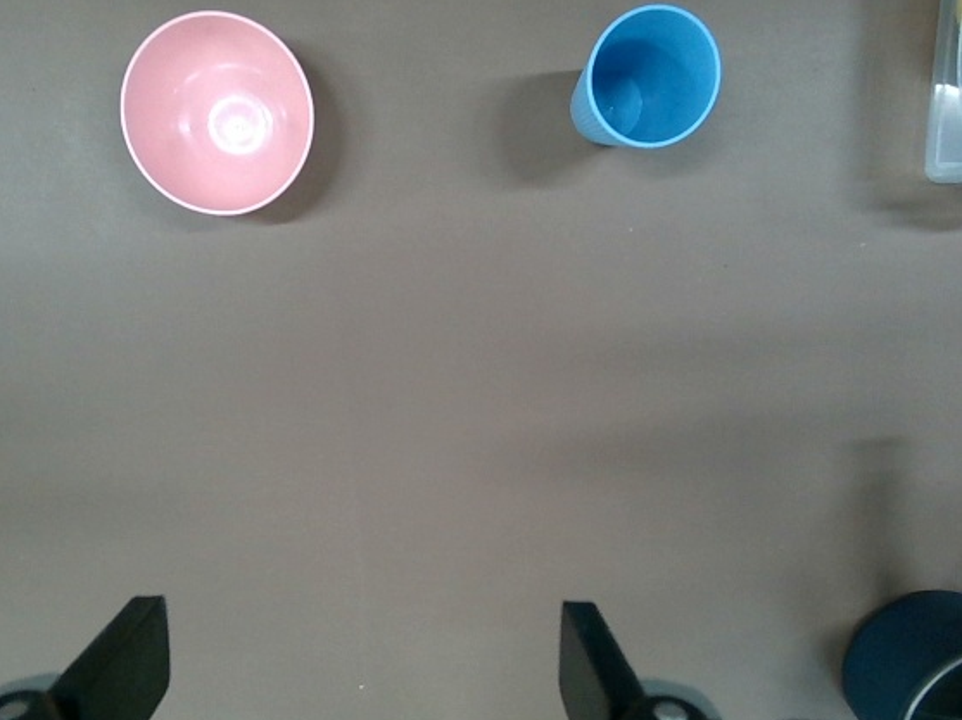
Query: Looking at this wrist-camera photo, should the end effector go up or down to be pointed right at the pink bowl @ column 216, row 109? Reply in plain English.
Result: For the fingers to point right at the pink bowl @ column 216, row 109, the wrist-cam view says move up.
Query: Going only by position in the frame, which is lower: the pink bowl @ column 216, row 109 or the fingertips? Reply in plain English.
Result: The fingertips are lower in the frame.
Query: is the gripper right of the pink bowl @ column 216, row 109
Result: yes
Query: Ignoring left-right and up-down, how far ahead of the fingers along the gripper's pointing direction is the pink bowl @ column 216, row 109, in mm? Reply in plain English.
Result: The forward offset of the pink bowl @ column 216, row 109 from the gripper's fingertips along the gripper's axis is 368 millimetres.
